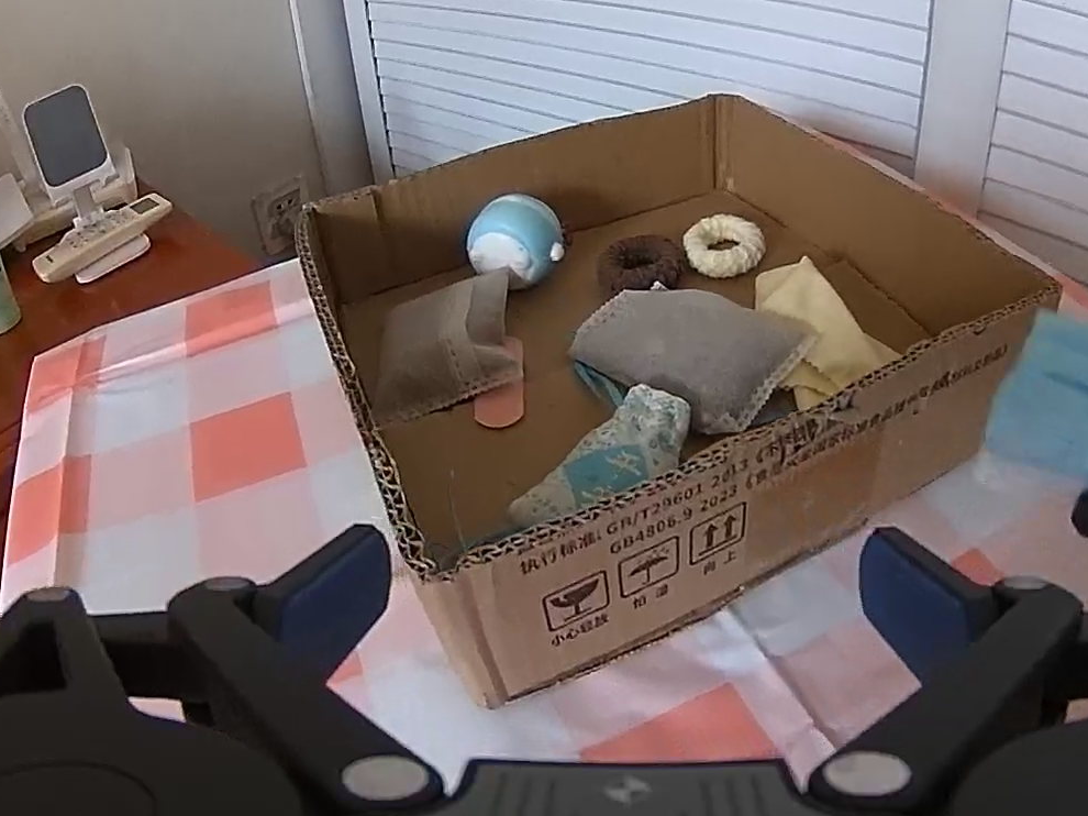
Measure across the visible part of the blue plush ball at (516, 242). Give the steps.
Physical span ~ 4.6 cm
Opposite edges: (480, 209), (549, 272)
Span in pixels = sqrt((549 - 480)**2 + (272 - 209)**2) = 93 px
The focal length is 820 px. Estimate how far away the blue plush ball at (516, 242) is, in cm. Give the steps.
Depth = focal length * physical span / span in pixels = 820 * 4.6 / 93 = 40.6 cm
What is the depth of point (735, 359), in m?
0.33
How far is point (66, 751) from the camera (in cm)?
5.4
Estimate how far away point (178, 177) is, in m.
0.89
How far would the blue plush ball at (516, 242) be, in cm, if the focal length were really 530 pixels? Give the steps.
Depth = focal length * physical span / span in pixels = 530 * 4.6 / 93 = 26.2 cm
